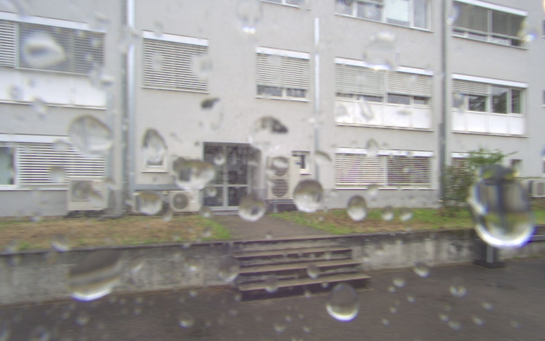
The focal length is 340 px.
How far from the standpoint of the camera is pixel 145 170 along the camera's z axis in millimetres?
10152

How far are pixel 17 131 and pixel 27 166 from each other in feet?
3.01

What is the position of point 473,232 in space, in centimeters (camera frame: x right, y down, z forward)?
(404, 119, 662)

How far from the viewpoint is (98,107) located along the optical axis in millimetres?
9915

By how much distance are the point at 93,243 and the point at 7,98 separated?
22.1 feet

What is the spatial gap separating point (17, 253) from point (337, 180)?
9.45 meters

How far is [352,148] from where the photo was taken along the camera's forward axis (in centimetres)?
1216

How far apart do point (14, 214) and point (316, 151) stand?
29.1ft

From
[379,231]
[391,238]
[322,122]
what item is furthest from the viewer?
[322,122]

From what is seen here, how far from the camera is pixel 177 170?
9872 millimetres

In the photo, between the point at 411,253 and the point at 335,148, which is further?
the point at 335,148

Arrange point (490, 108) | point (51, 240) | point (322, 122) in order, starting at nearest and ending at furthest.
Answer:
1. point (51, 240)
2. point (322, 122)
3. point (490, 108)

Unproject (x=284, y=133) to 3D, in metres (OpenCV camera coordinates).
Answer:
(0.41, -1.18, 11.38)

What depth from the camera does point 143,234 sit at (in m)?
5.93

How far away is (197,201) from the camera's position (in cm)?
997

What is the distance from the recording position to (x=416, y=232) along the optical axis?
6240 millimetres

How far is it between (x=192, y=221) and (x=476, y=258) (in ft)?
20.1

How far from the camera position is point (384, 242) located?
5.98 metres

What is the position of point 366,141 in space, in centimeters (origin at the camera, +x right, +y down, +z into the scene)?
(342, -101, 1228)

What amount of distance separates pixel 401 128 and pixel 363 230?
7.44 meters

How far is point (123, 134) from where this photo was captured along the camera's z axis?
32.5ft

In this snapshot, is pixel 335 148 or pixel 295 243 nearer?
pixel 295 243

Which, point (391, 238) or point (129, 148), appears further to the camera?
point (129, 148)
